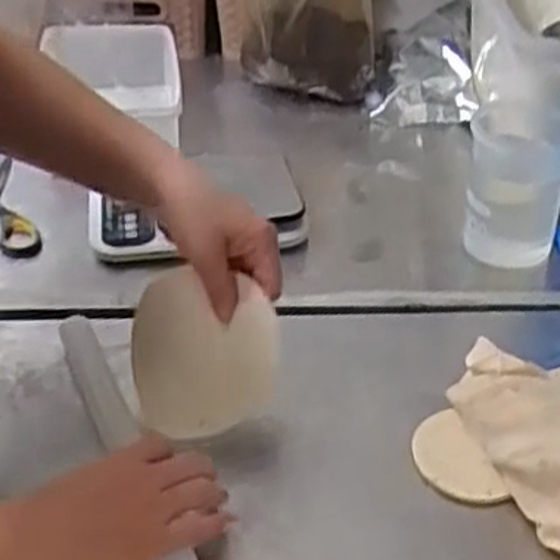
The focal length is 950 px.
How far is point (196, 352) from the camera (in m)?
0.738
